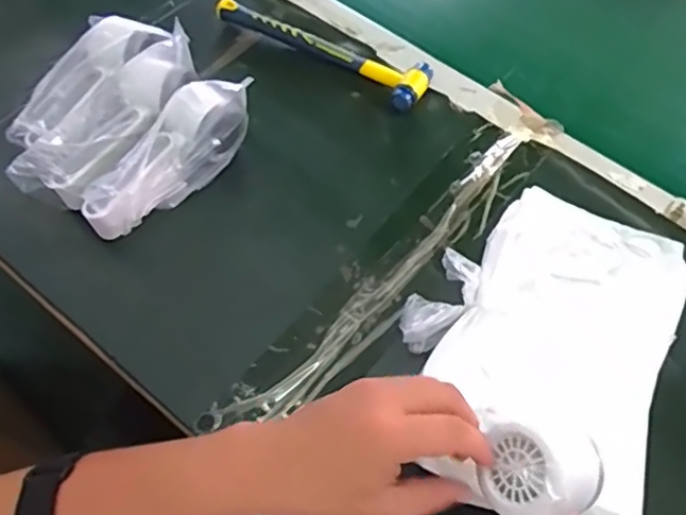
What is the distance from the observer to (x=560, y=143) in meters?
0.618

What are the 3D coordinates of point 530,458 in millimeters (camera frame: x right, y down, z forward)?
(104, 111, 347)

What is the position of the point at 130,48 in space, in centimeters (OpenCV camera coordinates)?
(-20.0, -19.7, 60.9)

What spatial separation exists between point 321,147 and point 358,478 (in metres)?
0.376

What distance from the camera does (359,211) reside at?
589 mm

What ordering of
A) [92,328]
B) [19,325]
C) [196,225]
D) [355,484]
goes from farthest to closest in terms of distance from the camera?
[19,325], [196,225], [92,328], [355,484]

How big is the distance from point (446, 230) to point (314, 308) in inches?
5.42

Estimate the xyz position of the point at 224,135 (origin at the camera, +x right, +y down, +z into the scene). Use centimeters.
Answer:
(-10.7, -11.0, 58.1)

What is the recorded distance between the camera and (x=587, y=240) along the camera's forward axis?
0.492 m

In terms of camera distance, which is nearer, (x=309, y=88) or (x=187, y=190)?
(x=187, y=190)

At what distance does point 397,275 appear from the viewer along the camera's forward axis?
547mm

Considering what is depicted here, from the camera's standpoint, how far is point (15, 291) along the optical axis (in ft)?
4.455

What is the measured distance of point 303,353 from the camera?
1.697 feet

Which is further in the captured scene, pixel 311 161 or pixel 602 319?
pixel 311 161

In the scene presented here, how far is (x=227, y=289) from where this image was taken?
547 mm

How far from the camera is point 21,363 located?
133.9cm

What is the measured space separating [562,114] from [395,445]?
1.505ft

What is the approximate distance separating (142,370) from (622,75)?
1.866 ft

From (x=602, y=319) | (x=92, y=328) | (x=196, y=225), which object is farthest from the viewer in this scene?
(x=196, y=225)

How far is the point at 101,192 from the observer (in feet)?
1.756

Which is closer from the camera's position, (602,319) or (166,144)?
(602,319)

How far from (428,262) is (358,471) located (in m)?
0.253

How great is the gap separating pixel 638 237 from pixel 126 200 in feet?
1.375
